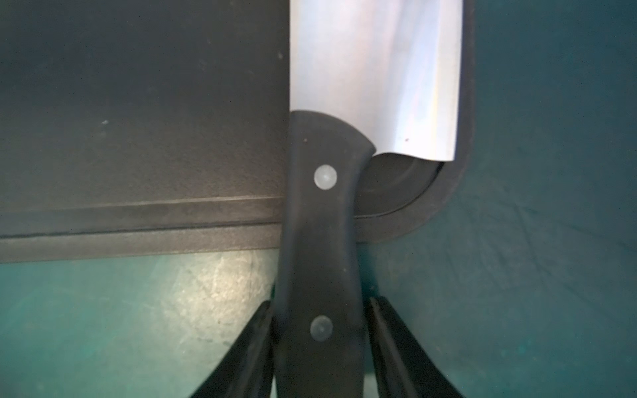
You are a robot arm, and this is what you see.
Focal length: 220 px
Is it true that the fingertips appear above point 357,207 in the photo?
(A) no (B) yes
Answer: A
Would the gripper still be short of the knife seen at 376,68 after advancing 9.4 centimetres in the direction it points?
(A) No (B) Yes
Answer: A
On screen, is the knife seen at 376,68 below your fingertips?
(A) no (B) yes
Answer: A
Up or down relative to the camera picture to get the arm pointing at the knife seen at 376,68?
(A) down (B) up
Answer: B
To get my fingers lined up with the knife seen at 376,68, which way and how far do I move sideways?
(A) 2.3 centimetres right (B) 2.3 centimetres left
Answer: A
